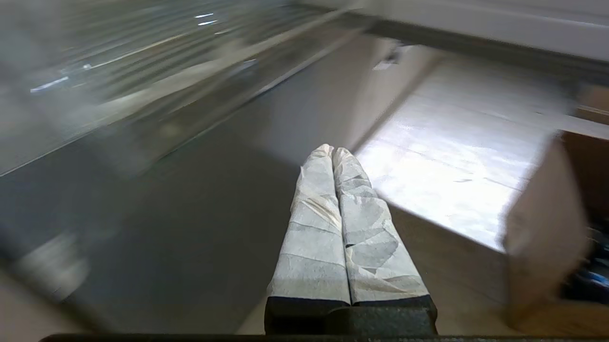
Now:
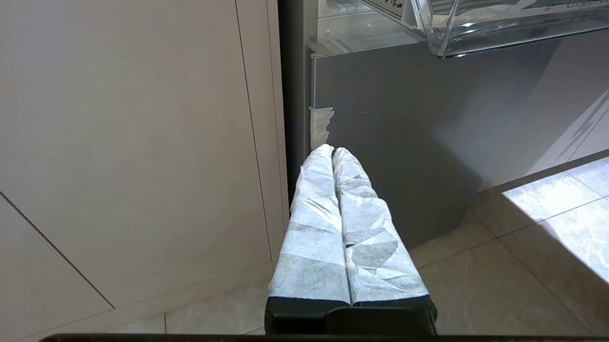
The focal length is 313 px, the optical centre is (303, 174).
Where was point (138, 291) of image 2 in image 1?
out of view
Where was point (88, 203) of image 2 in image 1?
out of view
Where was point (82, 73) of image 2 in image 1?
out of view
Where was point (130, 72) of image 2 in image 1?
out of view
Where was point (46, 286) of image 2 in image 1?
out of view
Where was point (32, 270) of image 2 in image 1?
out of view
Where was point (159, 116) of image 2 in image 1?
out of view
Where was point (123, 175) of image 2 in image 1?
out of view
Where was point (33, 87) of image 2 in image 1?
out of view
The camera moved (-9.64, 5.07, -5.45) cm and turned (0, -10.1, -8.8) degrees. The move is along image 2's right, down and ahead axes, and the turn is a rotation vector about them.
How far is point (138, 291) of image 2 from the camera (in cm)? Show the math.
In image 1: out of view, so can't triangulate
Depth by eye ≈ 84.9 cm
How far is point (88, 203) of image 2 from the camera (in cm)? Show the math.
In image 1: out of view, so can't triangulate
Depth by eye ≈ 60.7 cm
